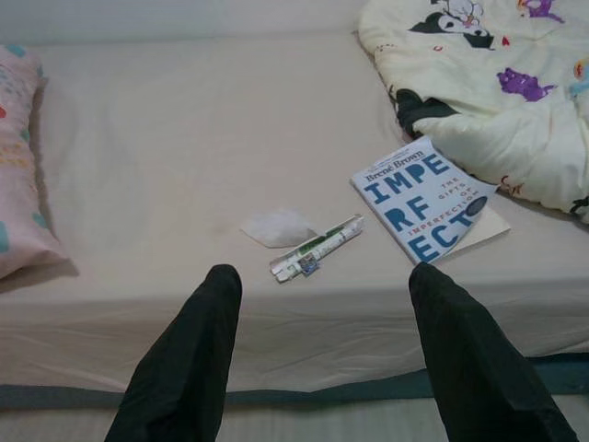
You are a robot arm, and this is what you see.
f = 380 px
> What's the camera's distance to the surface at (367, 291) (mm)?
476 millimetres
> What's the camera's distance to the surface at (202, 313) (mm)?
79 millimetres
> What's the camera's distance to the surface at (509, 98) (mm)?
670 millimetres
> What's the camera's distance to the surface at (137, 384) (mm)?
64 millimetres
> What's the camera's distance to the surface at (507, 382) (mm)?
63 millimetres
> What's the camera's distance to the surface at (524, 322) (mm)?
495 millimetres
